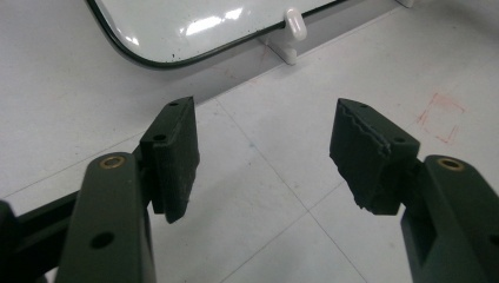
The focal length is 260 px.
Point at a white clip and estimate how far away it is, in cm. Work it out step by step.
Position in the image: (292, 34)
Endpoints: (276, 53), (304, 22)
Span in pixels = √((304 − 276)² + (53 − 22)²) = 42 px
Real span ≈ 3.1 cm
Distance = focal length × real span ÷ span in pixels = 260 × 3.1 ÷ 42 = 19.2 cm
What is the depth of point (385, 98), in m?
0.194
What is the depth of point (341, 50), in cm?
21.7
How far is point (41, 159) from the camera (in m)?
0.138
